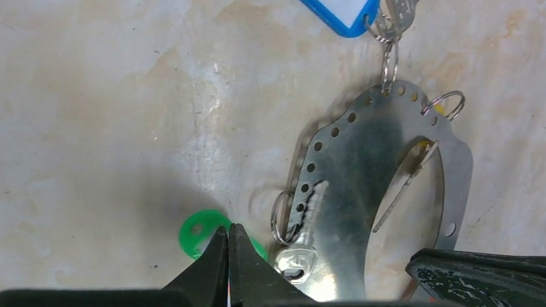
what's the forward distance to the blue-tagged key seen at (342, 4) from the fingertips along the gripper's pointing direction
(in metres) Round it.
about 0.06 metres
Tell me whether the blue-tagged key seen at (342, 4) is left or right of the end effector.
right
